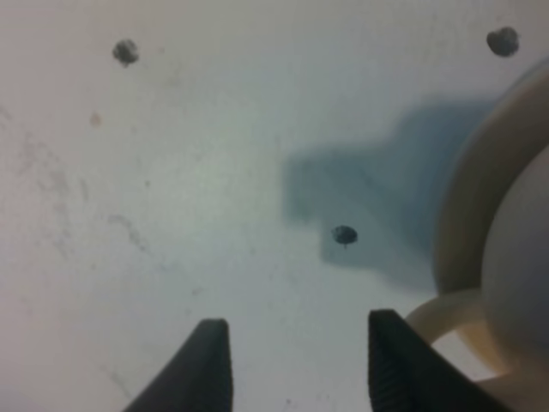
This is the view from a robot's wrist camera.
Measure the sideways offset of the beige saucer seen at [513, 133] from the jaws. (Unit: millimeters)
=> 63 millimeters right or so.
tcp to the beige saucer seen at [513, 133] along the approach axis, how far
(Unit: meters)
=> Looks like 0.039 meters.
